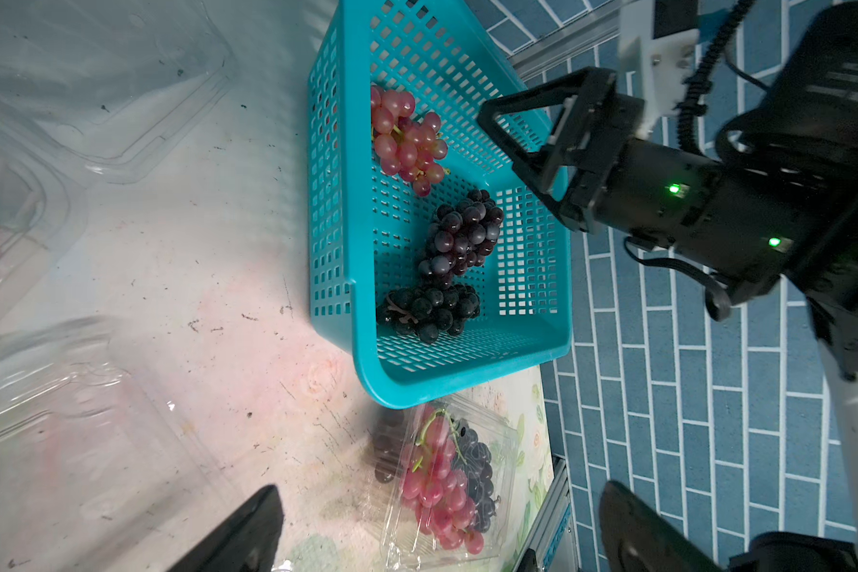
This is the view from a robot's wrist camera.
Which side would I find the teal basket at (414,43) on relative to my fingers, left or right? left
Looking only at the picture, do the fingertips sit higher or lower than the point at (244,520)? higher
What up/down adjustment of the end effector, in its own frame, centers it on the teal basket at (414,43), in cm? 14 centimetres up
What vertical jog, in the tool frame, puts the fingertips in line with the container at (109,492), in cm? 6 centimetres down
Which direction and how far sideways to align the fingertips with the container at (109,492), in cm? 17 centimetres to the left
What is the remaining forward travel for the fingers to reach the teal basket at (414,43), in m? 0.24 metres
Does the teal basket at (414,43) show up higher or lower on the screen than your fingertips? higher
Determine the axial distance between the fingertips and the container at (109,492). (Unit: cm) 4 centimetres
